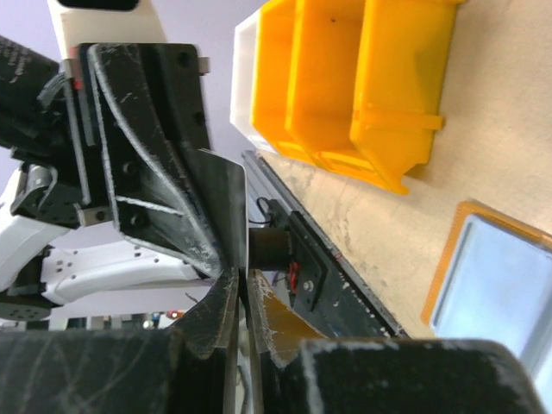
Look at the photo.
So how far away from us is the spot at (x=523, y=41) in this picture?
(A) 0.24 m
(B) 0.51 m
(A) 0.24 m
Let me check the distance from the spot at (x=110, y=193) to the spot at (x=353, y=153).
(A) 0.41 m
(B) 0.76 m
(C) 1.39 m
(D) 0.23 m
(D) 0.23 m
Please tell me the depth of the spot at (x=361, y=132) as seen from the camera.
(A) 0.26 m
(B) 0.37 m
(A) 0.26 m
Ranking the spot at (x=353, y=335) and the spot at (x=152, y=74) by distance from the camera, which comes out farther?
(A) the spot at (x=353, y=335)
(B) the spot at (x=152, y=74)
(A) the spot at (x=353, y=335)
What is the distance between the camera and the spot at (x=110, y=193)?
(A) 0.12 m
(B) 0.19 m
(B) 0.19 m
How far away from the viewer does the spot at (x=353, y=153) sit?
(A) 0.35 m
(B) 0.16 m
(A) 0.35 m
